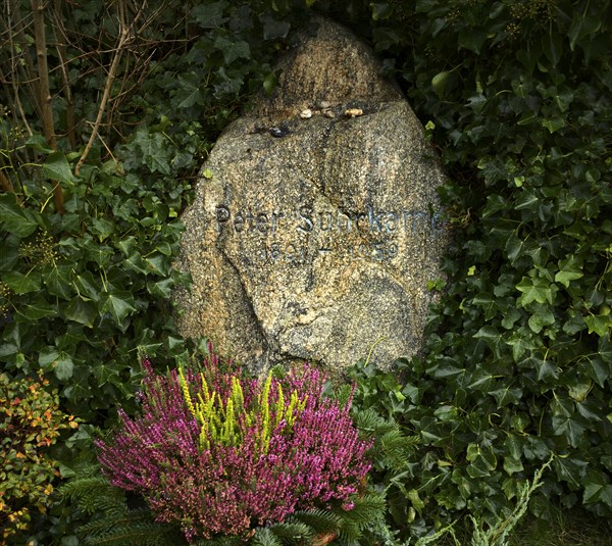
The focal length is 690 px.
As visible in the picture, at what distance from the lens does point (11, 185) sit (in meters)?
3.21

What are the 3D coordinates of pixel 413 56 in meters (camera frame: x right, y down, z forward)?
(0.56, -1.12, 3.56)

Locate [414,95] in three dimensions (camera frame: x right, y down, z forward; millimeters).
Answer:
(565, -924, 3566)

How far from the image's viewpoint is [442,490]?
3.33 m

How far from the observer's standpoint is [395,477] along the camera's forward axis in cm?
324

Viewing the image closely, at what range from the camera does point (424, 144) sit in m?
3.53

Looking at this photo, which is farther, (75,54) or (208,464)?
(75,54)

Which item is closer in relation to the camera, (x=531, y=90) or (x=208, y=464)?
(x=208, y=464)

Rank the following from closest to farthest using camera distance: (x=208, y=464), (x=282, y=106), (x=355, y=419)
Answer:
(x=208, y=464) → (x=355, y=419) → (x=282, y=106)

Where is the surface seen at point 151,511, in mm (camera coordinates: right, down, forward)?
(-598, 924, 2652)

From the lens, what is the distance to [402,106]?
3549 mm

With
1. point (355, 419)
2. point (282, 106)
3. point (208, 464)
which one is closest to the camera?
point (208, 464)

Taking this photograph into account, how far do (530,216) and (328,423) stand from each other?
4.39 feet

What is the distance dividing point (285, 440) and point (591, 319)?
1494 mm

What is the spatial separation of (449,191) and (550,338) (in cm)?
87

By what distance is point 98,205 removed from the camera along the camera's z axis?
3338 millimetres

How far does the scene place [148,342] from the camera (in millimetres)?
3320

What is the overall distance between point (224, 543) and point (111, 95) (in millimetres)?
2462

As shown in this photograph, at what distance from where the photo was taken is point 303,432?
2.72m

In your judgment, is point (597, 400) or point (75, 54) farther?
point (75, 54)

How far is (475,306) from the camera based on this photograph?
3363 mm

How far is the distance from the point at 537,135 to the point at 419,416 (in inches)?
57.3

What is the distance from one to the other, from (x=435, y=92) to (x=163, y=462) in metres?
2.21
